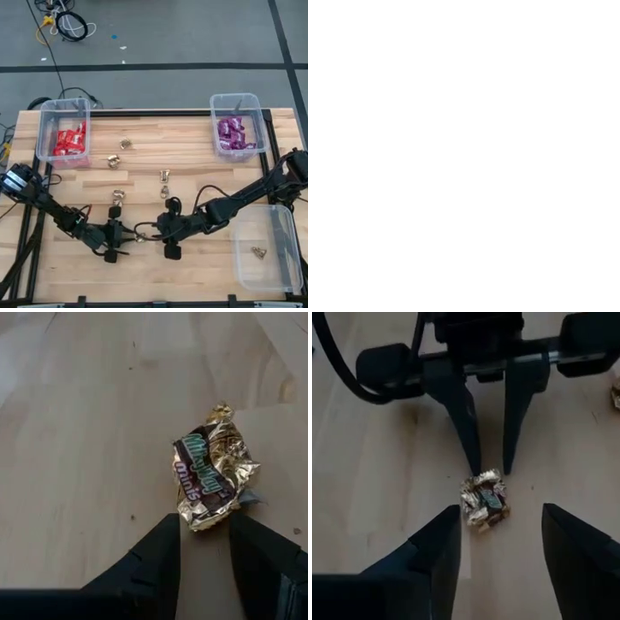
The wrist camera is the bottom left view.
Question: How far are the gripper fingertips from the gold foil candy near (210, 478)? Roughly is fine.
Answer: That's about 2 centimetres.

